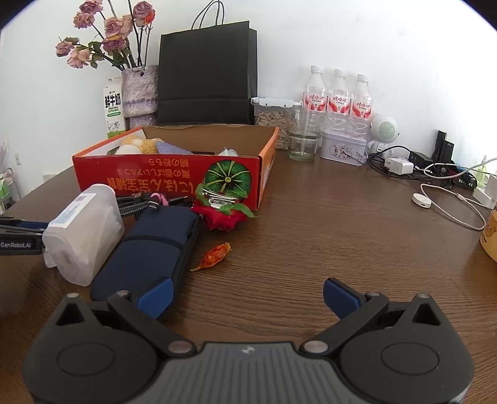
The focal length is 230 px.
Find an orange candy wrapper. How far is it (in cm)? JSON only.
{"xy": [214, 256], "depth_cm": 20.3}
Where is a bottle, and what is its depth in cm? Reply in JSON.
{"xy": [83, 230], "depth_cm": 17.1}
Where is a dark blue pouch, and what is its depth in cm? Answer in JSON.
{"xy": [155, 248], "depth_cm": 17.5}
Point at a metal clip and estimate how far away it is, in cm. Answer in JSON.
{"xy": [221, 199], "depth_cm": 24.5}
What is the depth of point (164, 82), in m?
0.495
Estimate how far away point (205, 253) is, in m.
0.207
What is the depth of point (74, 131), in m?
0.736
